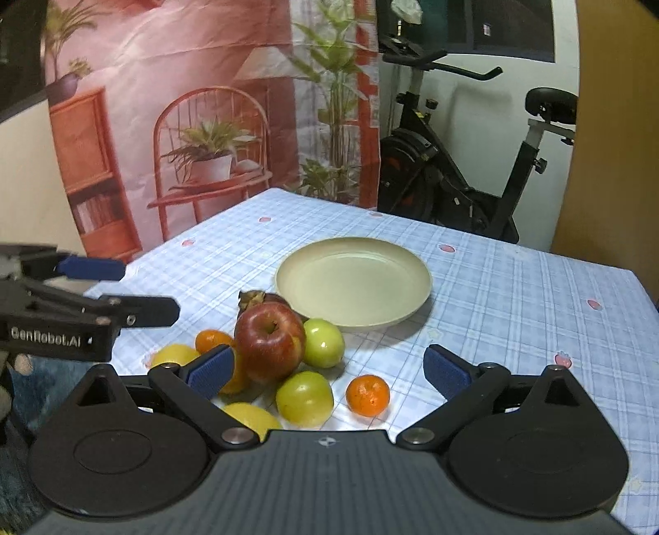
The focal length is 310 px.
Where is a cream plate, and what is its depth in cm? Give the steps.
Pixel: (353, 283)
Opposite edges: (275, 283), (431, 283)
Size in the image = 431 - 275 = 156 px
Physical size ~ 19.5 cm
Distance from the camera = focal length * physical size / size in the image = 310 * 19.5 / 156 = 38.8 cm
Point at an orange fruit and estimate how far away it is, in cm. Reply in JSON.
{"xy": [367, 392], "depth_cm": 23.4}
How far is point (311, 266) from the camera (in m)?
0.441
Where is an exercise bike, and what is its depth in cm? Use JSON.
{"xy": [422, 182], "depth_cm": 125.0}
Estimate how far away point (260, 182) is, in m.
1.075
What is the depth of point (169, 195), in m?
0.920
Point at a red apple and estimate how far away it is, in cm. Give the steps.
Pixel: (268, 335)
Opposite edges: (260, 304), (281, 378)
Size in the image = sqrt((281 - 260)**2 + (378 - 304)**2) = 77 px
Physical size ~ 6.6 cm
Distance from the camera = focal length * physical size / size in the image = 310 * 6.6 / 77 = 26.6 cm
